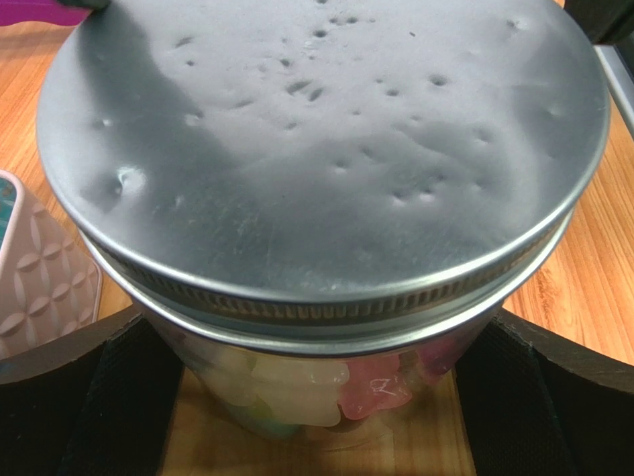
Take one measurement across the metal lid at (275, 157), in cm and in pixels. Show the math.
True size ≈ 7.3 cm
Endpoints: (41, 157), (600, 157)
Apparent size = 600 − 41 = 559 px
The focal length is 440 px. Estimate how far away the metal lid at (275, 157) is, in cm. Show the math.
Distance = focal length × true size / apparent size = 440 × 7.3 / 559 = 5.7 cm
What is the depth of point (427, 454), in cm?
12.7
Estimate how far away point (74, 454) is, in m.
0.082
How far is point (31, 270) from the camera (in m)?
0.112
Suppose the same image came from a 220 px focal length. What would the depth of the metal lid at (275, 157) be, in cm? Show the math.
Distance = focal length × true size / apparent size = 220 × 7.3 / 559 = 2.9 cm
